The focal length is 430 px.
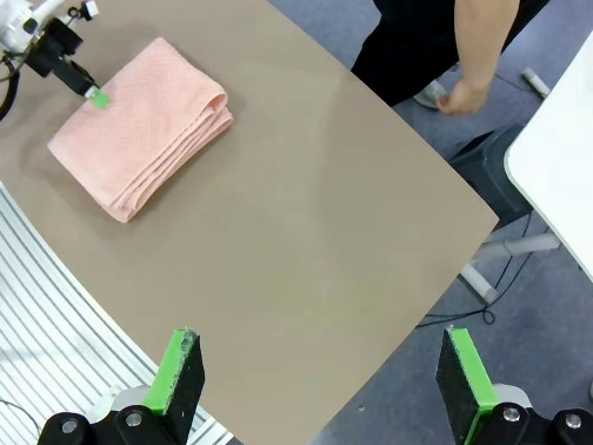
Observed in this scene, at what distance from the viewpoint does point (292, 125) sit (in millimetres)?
720

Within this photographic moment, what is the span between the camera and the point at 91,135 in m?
0.638

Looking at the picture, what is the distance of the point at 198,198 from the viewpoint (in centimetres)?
68.8

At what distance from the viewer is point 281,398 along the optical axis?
656mm

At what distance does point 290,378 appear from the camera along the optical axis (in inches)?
26.05

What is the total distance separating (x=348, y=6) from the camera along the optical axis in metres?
1.746

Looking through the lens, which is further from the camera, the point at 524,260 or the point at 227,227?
the point at 524,260

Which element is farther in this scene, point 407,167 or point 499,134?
point 499,134

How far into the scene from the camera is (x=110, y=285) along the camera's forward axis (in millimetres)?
655

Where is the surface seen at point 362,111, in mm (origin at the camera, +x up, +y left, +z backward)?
(199, -118, -737)

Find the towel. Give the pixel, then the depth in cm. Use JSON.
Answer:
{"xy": [141, 127], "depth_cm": 64.0}

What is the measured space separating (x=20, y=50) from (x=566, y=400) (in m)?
2.326

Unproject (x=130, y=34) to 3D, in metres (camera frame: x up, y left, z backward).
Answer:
(0.359, 0.319, -0.718)

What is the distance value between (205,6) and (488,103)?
1.525 meters

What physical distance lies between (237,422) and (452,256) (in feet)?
1.527

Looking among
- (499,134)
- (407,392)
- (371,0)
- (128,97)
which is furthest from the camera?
(371,0)

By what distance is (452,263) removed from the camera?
2.340ft

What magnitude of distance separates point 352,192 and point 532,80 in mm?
1677
